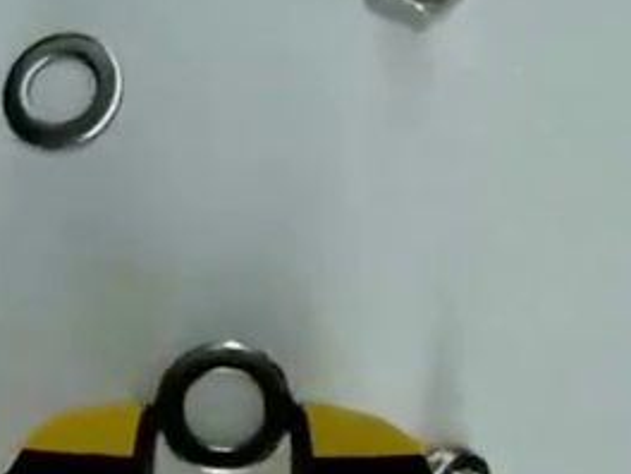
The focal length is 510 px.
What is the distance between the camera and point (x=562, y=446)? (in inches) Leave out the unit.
5.8
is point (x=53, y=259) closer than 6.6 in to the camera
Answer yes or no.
Yes
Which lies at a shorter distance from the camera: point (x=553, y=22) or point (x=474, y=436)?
point (x=474, y=436)
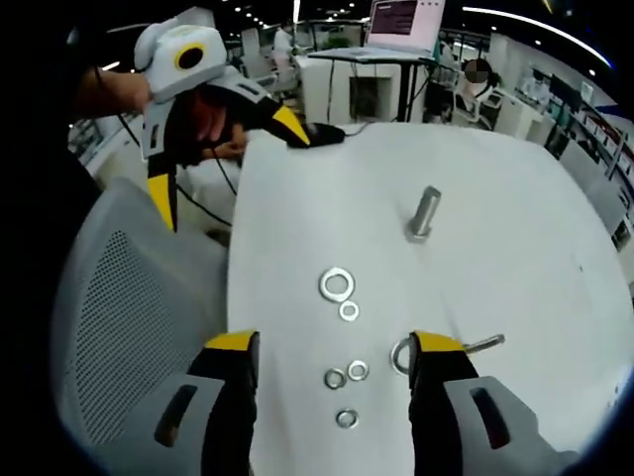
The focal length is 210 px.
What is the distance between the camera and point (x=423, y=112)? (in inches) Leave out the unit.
65.8
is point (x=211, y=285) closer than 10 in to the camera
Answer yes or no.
Yes
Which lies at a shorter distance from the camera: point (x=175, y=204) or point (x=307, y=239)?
point (x=175, y=204)
